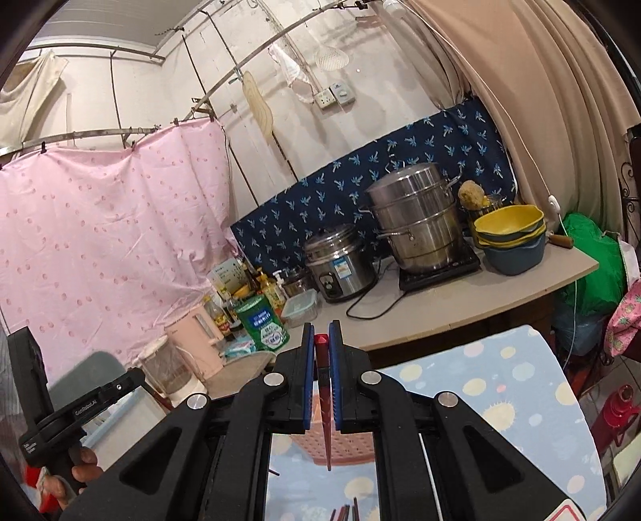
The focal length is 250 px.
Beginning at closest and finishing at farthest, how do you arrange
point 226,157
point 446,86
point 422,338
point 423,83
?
point 422,338 → point 446,86 → point 423,83 → point 226,157

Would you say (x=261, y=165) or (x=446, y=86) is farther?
(x=261, y=165)

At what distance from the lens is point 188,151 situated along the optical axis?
1.07 meters

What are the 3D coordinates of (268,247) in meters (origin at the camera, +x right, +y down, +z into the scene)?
(-0.296, -0.121, 1.350)

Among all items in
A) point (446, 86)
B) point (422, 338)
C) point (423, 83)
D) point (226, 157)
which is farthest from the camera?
point (226, 157)

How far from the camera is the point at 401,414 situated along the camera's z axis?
2.34 inches

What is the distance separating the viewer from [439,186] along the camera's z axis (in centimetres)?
65.1

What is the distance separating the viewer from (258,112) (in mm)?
958

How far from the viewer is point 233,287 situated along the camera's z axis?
1.26 m

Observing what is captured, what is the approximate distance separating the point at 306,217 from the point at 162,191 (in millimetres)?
744

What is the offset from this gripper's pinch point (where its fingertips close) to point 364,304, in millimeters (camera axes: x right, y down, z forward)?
(148, 89, 736)

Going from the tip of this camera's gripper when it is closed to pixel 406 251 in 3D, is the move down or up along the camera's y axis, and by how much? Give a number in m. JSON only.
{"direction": "up", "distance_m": 0.094}

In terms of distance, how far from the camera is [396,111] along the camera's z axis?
97.5 cm

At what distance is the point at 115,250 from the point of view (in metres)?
0.70

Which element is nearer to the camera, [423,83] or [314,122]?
[423,83]

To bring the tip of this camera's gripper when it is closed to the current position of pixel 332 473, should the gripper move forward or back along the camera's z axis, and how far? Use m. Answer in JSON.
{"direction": "forward", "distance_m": 0.208}

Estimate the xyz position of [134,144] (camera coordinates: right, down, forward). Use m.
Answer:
(-0.933, -0.618, 0.850)

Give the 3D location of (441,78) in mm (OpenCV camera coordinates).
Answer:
(522, -834, 748)

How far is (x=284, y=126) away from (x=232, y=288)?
90.7cm

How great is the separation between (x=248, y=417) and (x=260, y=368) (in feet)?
2.41

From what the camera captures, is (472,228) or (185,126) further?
(185,126)

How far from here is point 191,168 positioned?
3.585 feet

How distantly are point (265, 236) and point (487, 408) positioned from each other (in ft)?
4.09

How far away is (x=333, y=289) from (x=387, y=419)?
88.8cm

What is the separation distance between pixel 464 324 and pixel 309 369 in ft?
1.89

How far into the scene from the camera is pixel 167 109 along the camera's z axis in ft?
3.50

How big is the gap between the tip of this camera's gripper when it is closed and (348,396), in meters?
0.06
